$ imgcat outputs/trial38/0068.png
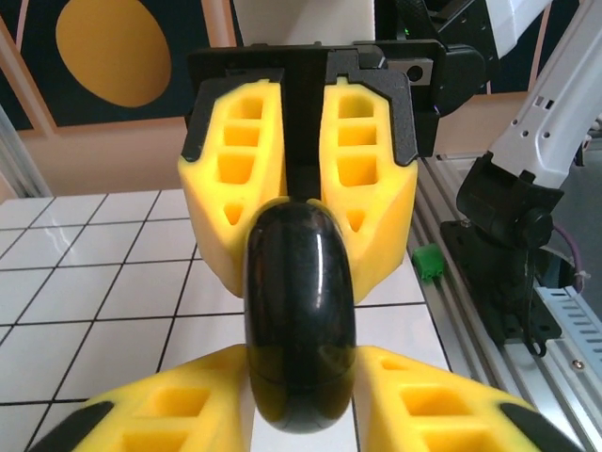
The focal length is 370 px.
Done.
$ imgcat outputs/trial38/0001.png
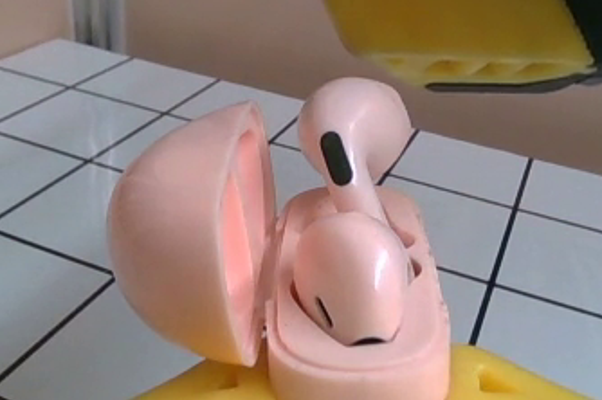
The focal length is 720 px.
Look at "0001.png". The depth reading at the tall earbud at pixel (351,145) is 10 centimetres.
